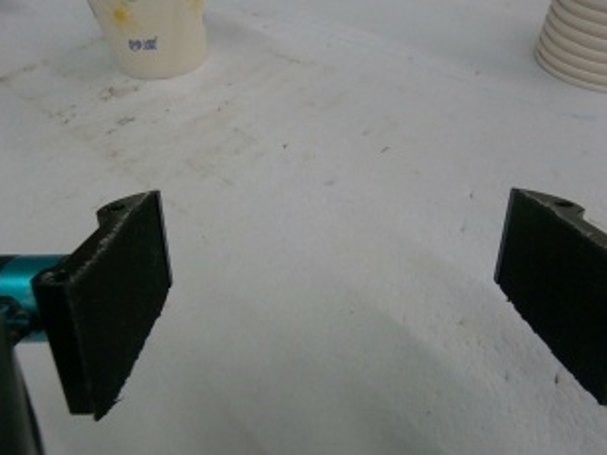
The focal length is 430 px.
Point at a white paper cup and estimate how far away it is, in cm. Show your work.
Position in the image: (155, 30)
Opposite edges: (108, 39), (205, 39)
Apparent size = 205 - 108 = 97 px
Real size ≈ 5.1 cm
Depth = focal length · real size / apparent size = 430 · 5.1 / 97 = 22.6 cm
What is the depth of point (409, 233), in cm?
15.3
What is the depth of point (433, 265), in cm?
14.3
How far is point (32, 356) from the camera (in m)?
0.119
